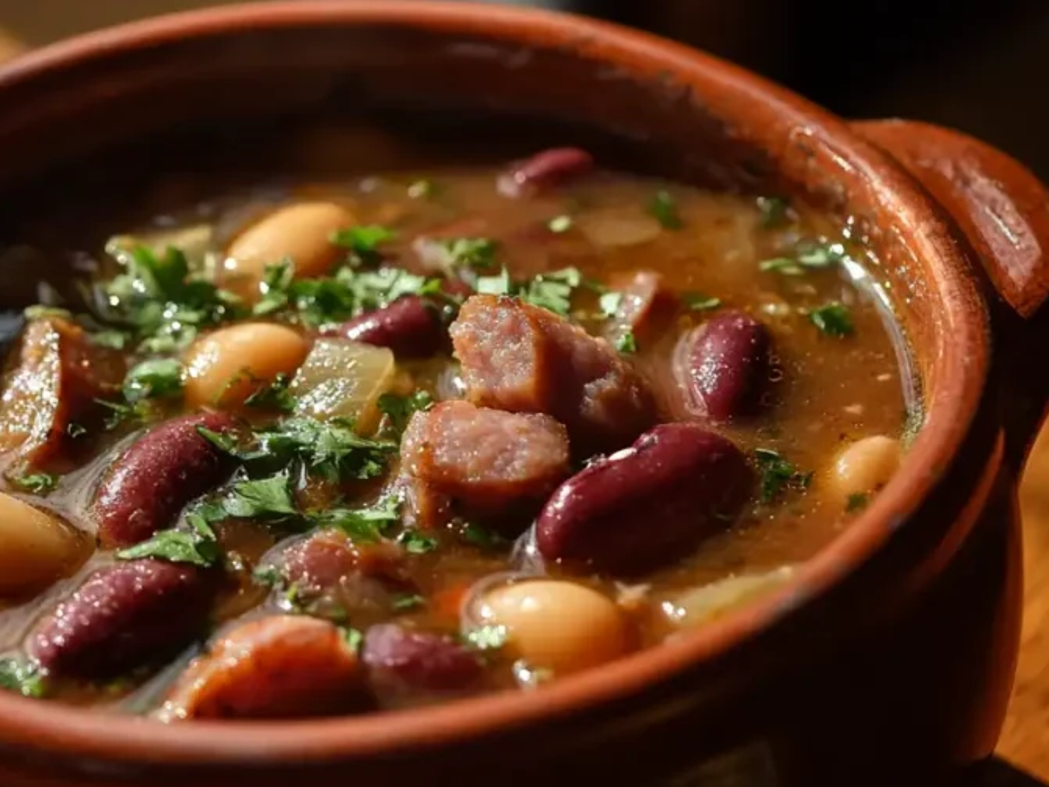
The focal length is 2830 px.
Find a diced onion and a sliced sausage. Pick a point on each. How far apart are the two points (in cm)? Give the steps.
Diced onion: at (343, 382), depth ≈ 28.1 cm
Sliced sausage: at (549, 371), depth ≈ 26.7 cm
Gap across the image ≈ 1.9 cm
Depth gap = 28.1 - 26.7 = 1.4 cm
Distance = sqrt(gap across the image^2 + depth gap^2) = sqrt(1.9^2 + 1.4^2) = 2.4 cm
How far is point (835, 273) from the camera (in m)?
0.29
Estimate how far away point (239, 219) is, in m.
0.32
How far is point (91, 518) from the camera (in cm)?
26.9
